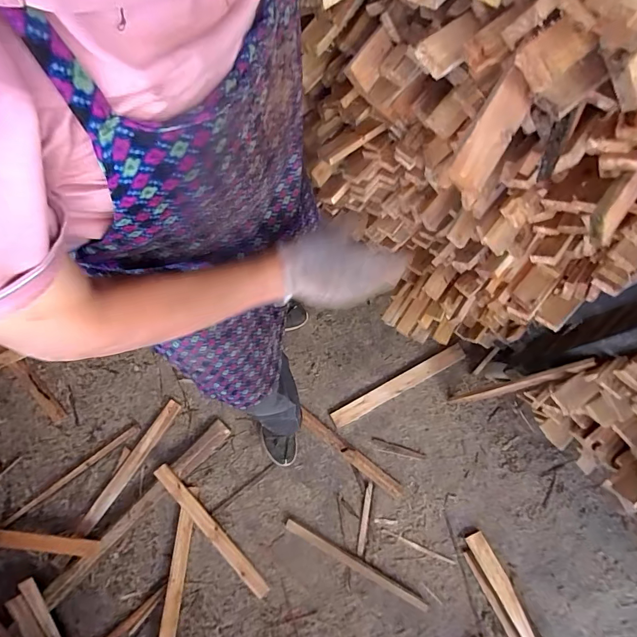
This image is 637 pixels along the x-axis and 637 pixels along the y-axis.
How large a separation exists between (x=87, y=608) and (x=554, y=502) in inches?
56.68

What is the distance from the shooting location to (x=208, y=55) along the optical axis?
20.4cm

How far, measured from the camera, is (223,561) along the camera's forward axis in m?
1.158

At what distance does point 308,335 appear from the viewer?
1.337 m

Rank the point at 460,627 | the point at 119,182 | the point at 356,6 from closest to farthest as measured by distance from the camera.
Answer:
the point at 119,182 → the point at 356,6 → the point at 460,627

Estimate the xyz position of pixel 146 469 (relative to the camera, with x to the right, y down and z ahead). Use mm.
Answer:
(-552, 487, 1220)

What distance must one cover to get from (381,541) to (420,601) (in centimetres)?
18.7

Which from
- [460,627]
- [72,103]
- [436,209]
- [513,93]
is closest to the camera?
[72,103]

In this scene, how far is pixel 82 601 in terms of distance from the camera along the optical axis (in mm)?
1115

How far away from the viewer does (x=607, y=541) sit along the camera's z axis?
3.708 ft

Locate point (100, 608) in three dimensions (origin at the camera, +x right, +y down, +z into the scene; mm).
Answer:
(-647, 862, 1127)

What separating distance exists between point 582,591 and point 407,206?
121.7 centimetres

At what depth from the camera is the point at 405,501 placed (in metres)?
1.178

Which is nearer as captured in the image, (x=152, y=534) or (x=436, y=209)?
(x=436, y=209)

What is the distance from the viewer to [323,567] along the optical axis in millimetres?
1143

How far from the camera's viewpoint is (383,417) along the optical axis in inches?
49.65

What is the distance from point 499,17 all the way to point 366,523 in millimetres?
1217

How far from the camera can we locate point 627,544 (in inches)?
44.23

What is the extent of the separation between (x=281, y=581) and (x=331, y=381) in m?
0.610

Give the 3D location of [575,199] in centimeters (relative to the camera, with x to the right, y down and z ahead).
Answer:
(35.7, -16.6, 52.6)

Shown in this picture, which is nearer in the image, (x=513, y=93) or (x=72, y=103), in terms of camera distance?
(x=72, y=103)

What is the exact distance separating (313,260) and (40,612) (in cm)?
132.3
